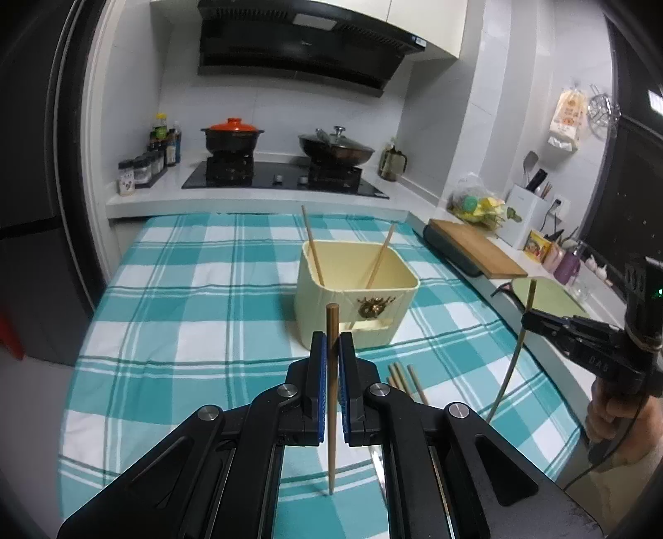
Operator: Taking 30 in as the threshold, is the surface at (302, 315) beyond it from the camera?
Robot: Nope.
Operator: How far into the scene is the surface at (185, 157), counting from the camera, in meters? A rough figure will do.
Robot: Roughly 1.01 m.
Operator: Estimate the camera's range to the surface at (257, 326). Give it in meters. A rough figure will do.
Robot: Roughly 0.39 m.
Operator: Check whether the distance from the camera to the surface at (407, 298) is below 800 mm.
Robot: Yep.
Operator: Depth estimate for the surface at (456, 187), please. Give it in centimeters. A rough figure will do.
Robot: Roughly 97 cm.
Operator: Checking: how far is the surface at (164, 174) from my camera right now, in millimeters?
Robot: Roughly 805 mm.
